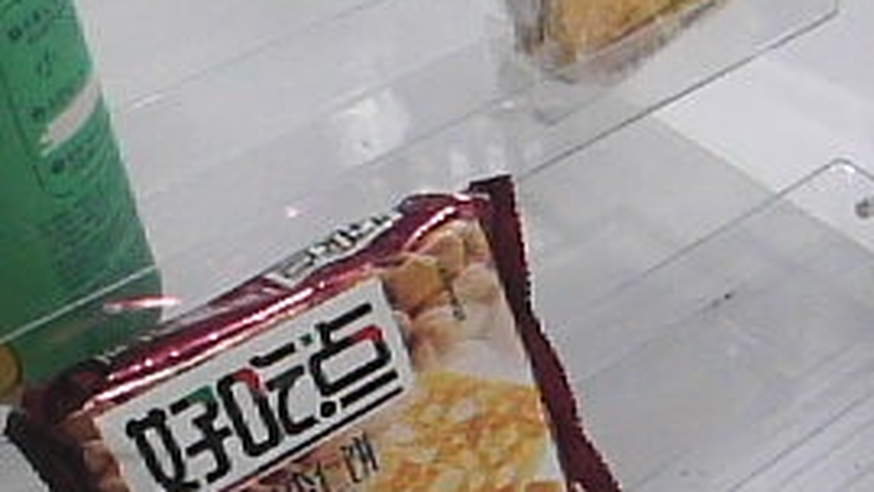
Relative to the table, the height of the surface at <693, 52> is 10.4 cm.
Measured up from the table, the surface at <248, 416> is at 10.8 cm.
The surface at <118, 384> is 12.8 cm above the table.
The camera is 39.2 cm above the table.
